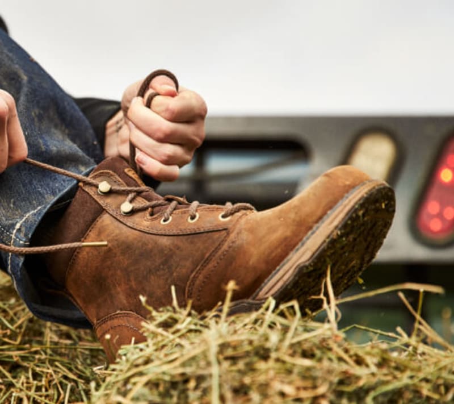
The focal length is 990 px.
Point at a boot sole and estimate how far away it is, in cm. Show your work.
Location: (331, 249)
Endpoints: (232, 313), (394, 194)
Apparent size = √((394 − 232)² + (313 − 194)²) = 201 px
Physical size ≈ 17.6 cm
Distance from the camera = focal length × physical size ÷ apparent size = 990 × 17.6 ÷ 201 = 86.7 cm
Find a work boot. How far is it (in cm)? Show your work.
Location: (210, 248)
Endpoints: (48, 265), (389, 225)
Apparent size = √((389 − 48)² + (265 − 225)²) = 343 px
Physical size ≈ 31.7 cm
Distance from the camera = focal length × physical size ÷ apparent size = 990 × 31.7 ÷ 343 = 91.5 cm
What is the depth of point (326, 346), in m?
0.783
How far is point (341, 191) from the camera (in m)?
0.879
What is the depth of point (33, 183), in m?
0.979
